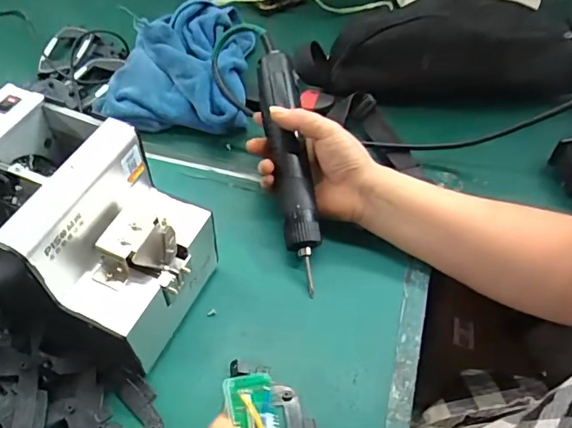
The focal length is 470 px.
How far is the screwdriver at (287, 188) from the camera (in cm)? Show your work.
Edges: (272, 51), (309, 294)
Actual size across the view ~ 23.5 cm
Size in the image = sqrt((309 - 272)**2 + (294 - 51)**2) = 246 px
Distance = focal length * actual size / size in the image = 470 * 23.5 / 246 = 44.9 cm
